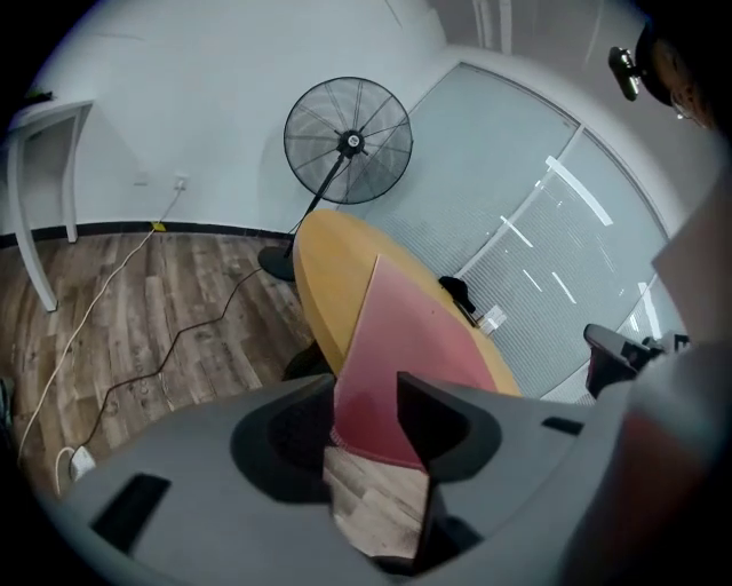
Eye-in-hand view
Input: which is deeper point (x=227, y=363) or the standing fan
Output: The standing fan is farther.
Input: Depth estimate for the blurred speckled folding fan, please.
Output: I don't see any blurred speckled folding fan in this image.
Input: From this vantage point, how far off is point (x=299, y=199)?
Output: Depth: 1232 mm.
